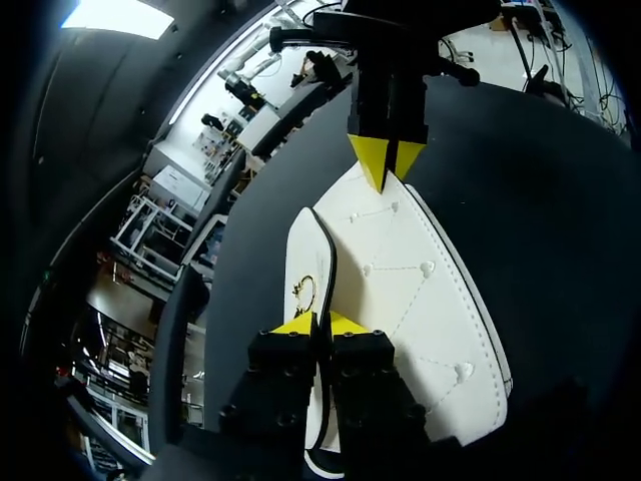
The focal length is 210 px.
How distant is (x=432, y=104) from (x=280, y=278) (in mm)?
339

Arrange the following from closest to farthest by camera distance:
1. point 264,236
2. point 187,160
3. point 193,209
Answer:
point 264,236, point 193,209, point 187,160

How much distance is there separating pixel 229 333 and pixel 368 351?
32.2 centimetres

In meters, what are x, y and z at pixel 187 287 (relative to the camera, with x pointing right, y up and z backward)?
(-0.701, -0.259, -0.945)

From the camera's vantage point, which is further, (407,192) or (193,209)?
(193,209)

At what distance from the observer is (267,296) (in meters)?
0.286

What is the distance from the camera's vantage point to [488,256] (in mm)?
116

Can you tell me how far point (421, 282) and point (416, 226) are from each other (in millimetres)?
33

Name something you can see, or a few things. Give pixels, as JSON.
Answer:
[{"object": "small gold clasp", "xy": [303, 292]}]

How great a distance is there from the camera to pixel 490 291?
0.341 ft

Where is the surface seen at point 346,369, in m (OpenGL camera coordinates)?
(0.010, -0.049, -0.069)

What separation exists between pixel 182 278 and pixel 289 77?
503.9cm

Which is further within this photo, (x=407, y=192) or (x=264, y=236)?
(x=264, y=236)

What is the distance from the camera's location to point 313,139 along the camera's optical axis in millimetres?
498

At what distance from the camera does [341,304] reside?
0.124m

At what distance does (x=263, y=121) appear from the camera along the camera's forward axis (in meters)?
1.326

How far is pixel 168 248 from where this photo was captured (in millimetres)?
3227

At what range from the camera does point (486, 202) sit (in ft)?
0.433
